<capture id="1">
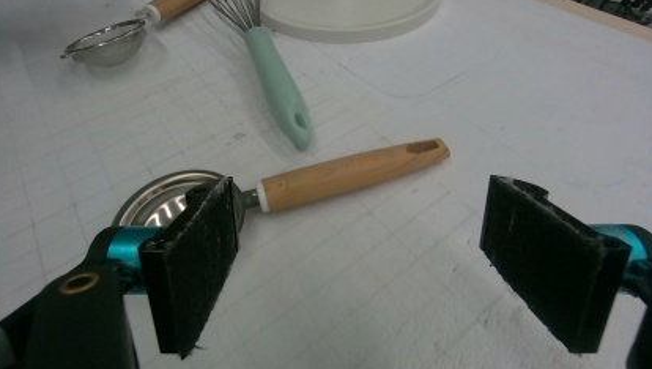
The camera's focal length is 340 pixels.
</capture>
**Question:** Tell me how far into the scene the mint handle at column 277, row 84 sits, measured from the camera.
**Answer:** approx. 24.4 centimetres

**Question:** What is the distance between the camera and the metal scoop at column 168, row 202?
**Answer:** approx. 20.0 centimetres

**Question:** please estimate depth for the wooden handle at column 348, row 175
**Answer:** approx. 19.8 centimetres

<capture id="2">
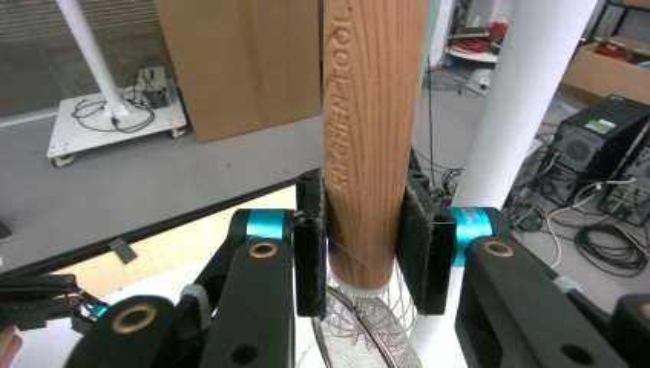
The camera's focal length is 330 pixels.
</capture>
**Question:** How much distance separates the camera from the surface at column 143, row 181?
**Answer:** approx. 156.7 centimetres

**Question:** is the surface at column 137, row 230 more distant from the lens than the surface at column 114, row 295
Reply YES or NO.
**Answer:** YES

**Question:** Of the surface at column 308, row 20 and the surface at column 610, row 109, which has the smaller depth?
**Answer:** the surface at column 610, row 109

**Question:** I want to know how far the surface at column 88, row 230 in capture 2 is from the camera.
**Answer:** approx. 134.8 centimetres

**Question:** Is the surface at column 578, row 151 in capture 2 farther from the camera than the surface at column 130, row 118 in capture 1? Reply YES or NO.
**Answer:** YES

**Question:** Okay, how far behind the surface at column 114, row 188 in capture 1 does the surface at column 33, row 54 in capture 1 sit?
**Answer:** approx. 10.5 centimetres

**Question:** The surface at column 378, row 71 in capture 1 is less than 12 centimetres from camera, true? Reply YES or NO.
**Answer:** NO

